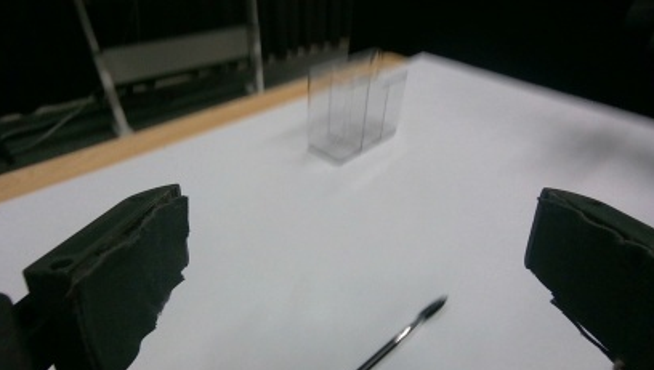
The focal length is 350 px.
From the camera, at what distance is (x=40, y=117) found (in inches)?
67.70

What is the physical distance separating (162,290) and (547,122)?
0.628 m

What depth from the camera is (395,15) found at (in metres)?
1.561

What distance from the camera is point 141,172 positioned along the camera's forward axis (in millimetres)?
404

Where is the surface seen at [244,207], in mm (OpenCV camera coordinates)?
(-87, 24, 364)

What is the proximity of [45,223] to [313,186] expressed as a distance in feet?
0.879

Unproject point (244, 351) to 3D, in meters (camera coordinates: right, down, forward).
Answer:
(-0.059, 0.118, 0.245)

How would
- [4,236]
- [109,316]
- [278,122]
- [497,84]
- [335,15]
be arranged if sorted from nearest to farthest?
[109,316] < [4,236] < [278,122] < [497,84] < [335,15]

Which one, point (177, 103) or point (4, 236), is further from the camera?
point (177, 103)

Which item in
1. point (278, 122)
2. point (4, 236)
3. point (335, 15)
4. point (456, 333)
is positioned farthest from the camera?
point (335, 15)

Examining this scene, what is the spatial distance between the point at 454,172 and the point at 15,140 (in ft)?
6.383

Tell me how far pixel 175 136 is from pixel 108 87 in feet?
4.145

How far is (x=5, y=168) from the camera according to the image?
139.4 centimetres

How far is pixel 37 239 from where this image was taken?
1.034ft

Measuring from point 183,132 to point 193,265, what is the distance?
28.1cm

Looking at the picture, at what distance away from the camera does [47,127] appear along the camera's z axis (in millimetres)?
1666

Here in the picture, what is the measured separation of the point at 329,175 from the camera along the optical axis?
416mm

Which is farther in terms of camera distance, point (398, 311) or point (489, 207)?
point (489, 207)

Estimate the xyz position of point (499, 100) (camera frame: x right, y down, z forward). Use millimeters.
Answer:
(306, -151, 618)

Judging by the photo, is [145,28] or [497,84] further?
[145,28]

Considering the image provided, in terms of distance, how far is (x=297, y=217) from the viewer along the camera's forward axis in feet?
1.169

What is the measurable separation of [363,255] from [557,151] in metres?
0.348

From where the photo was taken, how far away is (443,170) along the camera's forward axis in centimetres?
43.4
